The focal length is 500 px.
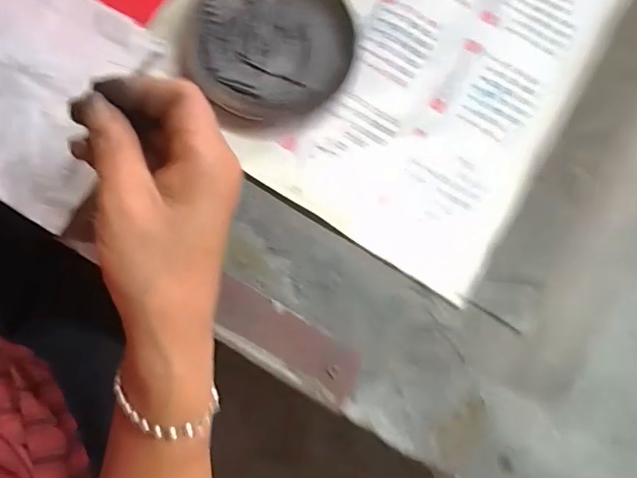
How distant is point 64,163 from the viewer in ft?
0.95

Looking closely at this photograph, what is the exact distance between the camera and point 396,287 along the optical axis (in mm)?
325

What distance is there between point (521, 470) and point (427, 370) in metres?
0.08

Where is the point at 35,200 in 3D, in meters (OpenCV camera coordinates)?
(-0.177, -0.024, 0.288)

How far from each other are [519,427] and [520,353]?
0.143 ft

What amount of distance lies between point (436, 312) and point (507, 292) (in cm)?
4.9

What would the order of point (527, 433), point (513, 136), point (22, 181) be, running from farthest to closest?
point (513, 136) → point (527, 433) → point (22, 181)

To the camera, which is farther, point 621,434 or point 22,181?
point 621,434

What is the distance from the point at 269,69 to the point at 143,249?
7.27 inches

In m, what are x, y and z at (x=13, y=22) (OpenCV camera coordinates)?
(-0.206, -0.146, 0.305)

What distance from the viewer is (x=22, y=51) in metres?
0.30

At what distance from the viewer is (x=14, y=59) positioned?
0.978 ft

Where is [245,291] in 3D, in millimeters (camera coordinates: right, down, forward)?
(-47, 33, 309)

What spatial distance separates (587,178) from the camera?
360mm

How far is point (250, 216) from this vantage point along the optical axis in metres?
0.32

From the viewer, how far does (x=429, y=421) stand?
31.6 centimetres

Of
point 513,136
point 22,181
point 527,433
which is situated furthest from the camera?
point 513,136

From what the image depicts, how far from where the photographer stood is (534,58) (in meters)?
0.37

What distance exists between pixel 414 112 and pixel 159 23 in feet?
0.61

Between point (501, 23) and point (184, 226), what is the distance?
0.30m

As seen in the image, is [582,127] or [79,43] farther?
[582,127]

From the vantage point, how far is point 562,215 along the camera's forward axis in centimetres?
35.4

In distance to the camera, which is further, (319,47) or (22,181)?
(319,47)
